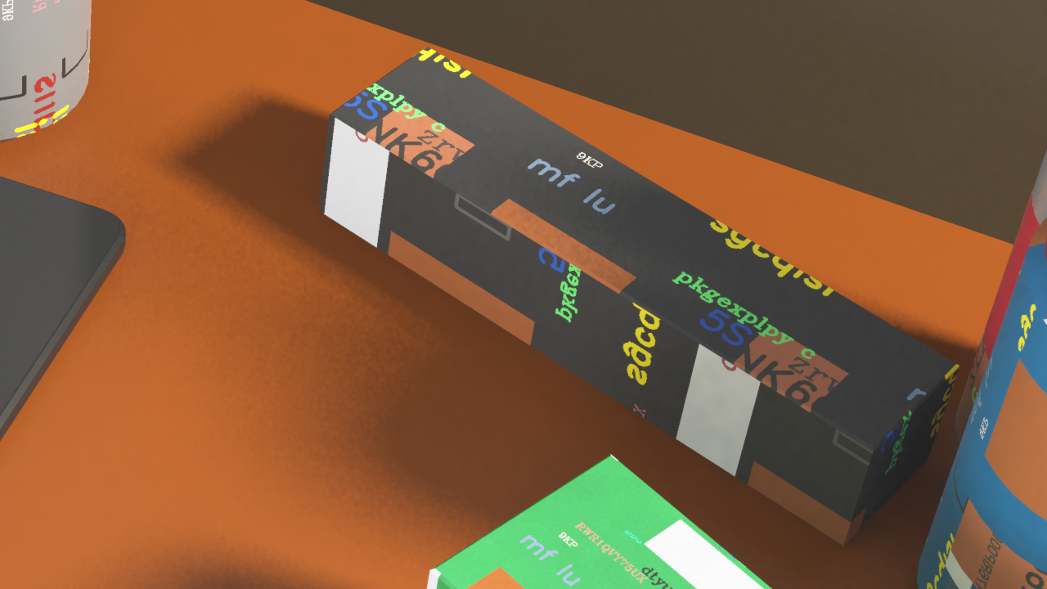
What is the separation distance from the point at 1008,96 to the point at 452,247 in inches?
11.04

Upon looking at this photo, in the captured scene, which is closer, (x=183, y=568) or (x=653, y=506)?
(x=653, y=506)

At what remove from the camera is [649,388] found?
0.816 m

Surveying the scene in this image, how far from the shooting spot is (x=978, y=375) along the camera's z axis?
2.683ft

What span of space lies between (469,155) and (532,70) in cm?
27.0

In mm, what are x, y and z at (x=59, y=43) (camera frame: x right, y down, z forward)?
(-141, -76, 855)

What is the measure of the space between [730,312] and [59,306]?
0.193m

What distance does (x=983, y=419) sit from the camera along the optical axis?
73.0 centimetres

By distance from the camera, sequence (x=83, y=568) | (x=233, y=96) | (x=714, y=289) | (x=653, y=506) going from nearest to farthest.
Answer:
(x=653, y=506)
(x=83, y=568)
(x=714, y=289)
(x=233, y=96)

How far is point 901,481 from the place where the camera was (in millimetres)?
815

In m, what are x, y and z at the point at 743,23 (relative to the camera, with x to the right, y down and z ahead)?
(0.082, -0.101, 1.051)

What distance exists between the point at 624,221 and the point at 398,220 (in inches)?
2.80

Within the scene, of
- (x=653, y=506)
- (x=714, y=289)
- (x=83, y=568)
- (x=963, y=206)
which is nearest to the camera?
(x=653, y=506)

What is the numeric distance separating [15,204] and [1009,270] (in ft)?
0.964

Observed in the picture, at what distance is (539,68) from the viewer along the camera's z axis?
1100mm

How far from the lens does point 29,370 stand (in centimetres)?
79.5

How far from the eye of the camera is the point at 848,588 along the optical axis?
0.788m

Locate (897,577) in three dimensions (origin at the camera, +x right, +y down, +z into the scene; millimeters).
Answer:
(105, 80, 793)

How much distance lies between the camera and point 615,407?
827 millimetres

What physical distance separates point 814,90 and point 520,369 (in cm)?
27.0

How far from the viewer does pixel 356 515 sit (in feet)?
2.569
